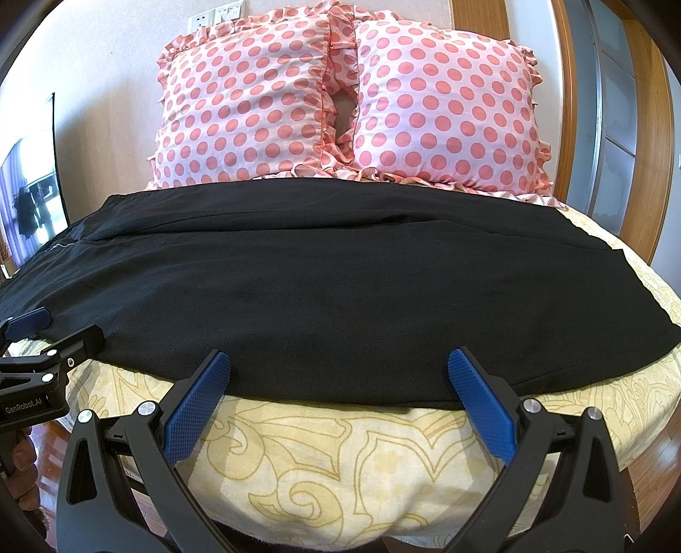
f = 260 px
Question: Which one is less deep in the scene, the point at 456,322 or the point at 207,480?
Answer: the point at 207,480

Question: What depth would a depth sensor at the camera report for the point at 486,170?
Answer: 0.370 meters

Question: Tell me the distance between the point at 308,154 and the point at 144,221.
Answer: 0.297 meters

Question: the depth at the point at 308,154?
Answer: 0.429 meters

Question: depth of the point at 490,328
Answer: 0.121 meters

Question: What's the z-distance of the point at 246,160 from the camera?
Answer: 0.427 meters

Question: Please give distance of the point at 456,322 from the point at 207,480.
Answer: 0.133 meters

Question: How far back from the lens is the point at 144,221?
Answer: 0.249 meters

